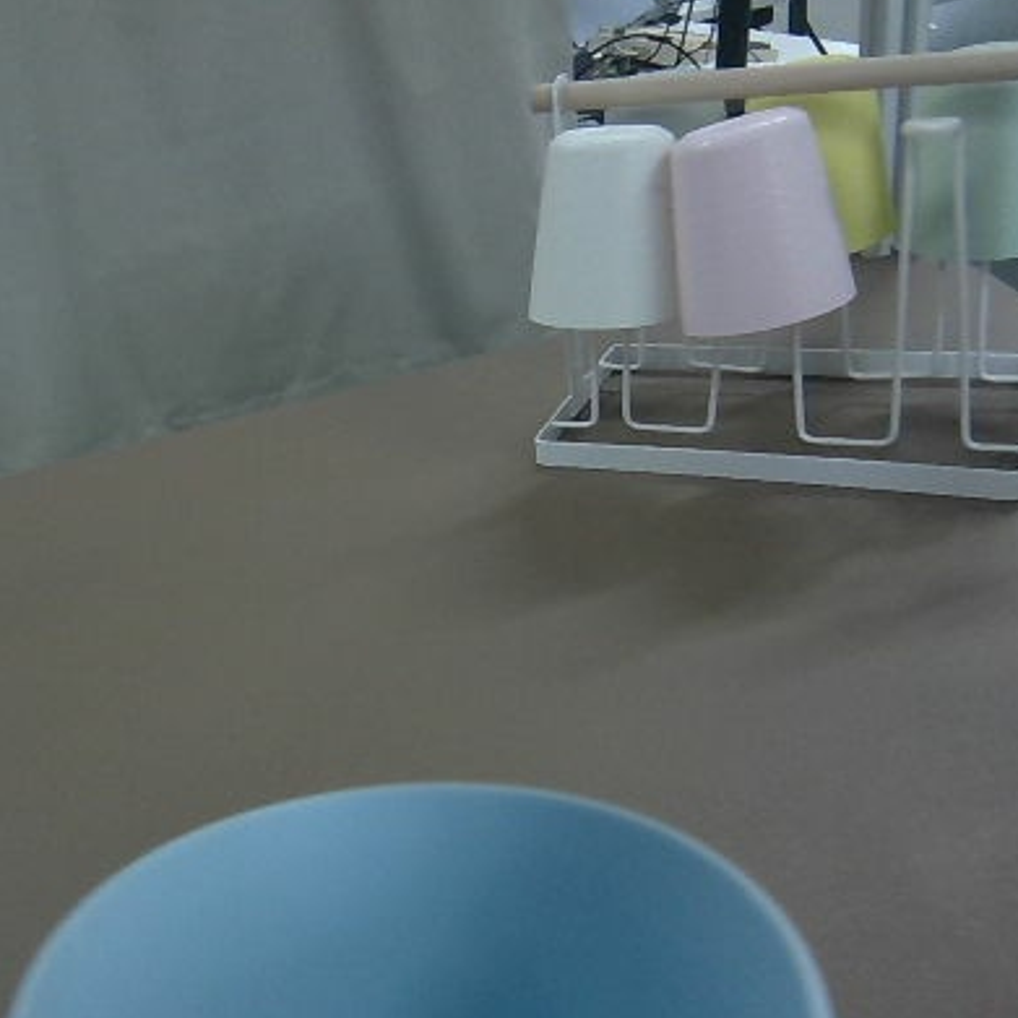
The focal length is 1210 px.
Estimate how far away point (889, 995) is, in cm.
33.0
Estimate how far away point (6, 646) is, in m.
0.58
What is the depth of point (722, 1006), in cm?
14.8
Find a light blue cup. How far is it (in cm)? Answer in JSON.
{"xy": [428, 993], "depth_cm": 17.6}
